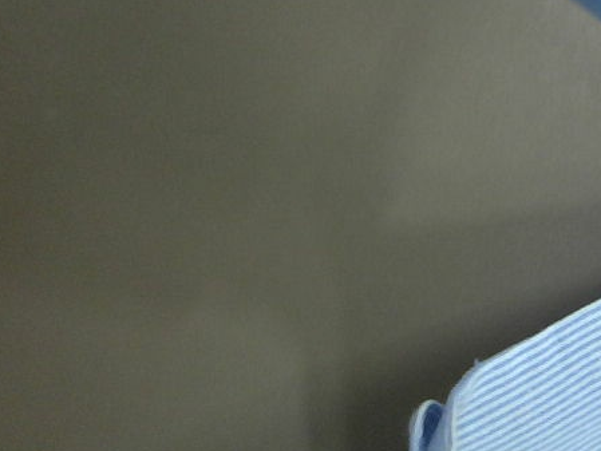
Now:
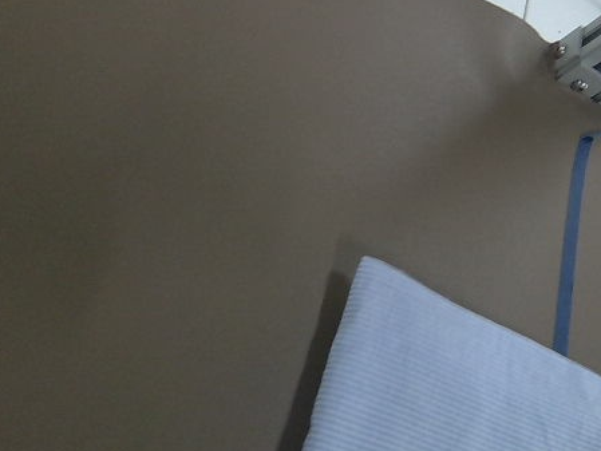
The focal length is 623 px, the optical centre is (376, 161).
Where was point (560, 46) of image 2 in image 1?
out of view
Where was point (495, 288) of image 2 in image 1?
out of view
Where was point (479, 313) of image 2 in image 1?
out of view
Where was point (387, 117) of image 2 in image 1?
out of view
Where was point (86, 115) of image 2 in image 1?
out of view
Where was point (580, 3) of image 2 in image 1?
out of view
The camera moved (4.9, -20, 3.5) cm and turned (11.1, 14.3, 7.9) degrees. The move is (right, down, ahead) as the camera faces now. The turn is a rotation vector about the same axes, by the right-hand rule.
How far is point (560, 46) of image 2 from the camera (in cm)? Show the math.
Match in image 1: out of view, so can't triangulate
Estimated depth ≈ 41.4 cm
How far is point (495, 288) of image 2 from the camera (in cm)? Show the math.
Match in image 1: out of view, so can't triangulate
Estimated depth ≈ 32.7 cm
